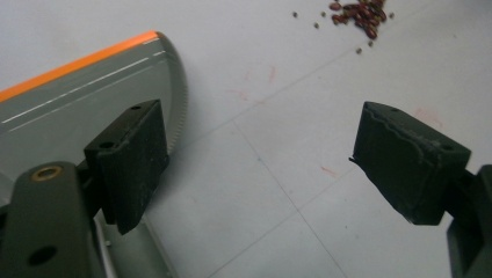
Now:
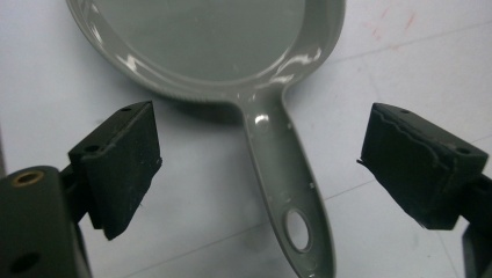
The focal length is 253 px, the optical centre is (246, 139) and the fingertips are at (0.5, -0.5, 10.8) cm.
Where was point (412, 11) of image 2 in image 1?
[272, 65]
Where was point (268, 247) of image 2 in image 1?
out of view
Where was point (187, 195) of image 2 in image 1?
out of view
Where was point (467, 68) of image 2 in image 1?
[333, 101]
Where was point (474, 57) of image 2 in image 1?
[337, 88]
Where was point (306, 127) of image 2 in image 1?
[189, 204]
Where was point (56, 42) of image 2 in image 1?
out of view
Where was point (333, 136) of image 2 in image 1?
[218, 204]
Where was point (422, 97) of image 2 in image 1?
[298, 140]
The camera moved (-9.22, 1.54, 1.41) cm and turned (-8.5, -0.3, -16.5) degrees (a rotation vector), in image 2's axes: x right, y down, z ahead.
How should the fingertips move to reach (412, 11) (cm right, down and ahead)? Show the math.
In image 1: (272, 65)
Lens distortion: small
Corrected for the turn = (272, 65) rotated by (8.5, 0.3, 16.5) degrees = (301, 34)
Shift in x = 301 - 412 = -111 px
Pixels from centre = 301 - 246 = 55 px
Depth = (focal length * move right - pixels from centre * move ahead) / shift = (253 * (-9.22) - 55 * 1.41) / (-111) = (-2332.66 - 77.55) / (-111) = -2410.21 / (-111) = 21.7 cm
Right of the camera: about 14.5 cm
Down from the camera: about -11.2 cm
Offset = (right, down, depth) - fingertips = (14.5, -11.2, 21.7) - (0.5, -0.5, 10.8) = (14.0, -10.7, 10.9) cm
Between the fingers? no
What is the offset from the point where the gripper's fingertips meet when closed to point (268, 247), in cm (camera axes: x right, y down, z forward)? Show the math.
In image 1: out of view, so can't triangulate
Depth by eye: about 15.7 cm
Right of the camera = (x - centre x) * depth / focal length = (268 - 246) * 15.7 / 253 = 1.4 cm
Down from the camera = (y - centre y) * depth / focal length = (247 - 139) * 15.7 / 253 = 6.7 cm
Offset = (right, down, depth) - fingertips = (1.4, 6.7, 15.7) - (0.5, -0.5, 10.8) = (0.9, 7.2, 4.9) cm
Between the fingers? no
